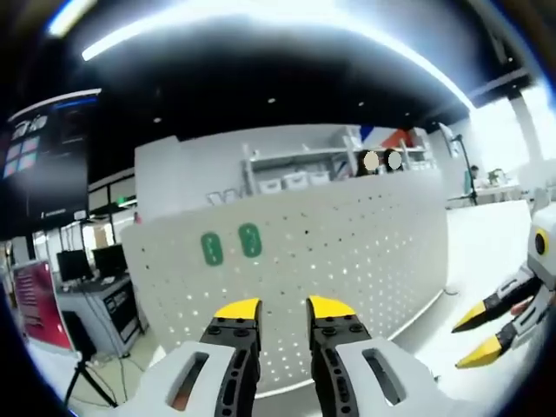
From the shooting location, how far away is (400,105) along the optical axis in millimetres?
2638

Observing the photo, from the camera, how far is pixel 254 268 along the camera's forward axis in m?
0.23

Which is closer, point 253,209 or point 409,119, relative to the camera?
point 253,209

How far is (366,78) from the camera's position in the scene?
1.99 meters

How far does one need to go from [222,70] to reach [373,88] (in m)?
2.28

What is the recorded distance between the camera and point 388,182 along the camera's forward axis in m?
0.30

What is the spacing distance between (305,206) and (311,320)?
0.621 feet

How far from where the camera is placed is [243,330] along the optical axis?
71 millimetres

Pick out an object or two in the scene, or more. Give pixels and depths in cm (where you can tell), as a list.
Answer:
- shelf (295, 170)
- white perforated mounting plate (366, 253): 28.0 cm

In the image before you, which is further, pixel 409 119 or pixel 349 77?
pixel 409 119

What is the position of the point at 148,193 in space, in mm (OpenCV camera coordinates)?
(-1960, -284, 2202)

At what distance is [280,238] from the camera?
9.68 inches

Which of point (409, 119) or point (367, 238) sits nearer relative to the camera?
point (367, 238)

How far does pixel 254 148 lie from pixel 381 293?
109.60 inches

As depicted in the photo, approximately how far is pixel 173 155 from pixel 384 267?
9.660ft

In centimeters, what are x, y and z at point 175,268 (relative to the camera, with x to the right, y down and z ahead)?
(-14.1, 7.5, 20.9)

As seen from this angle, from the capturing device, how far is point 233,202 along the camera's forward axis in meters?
0.23

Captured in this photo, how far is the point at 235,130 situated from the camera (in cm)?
272.5
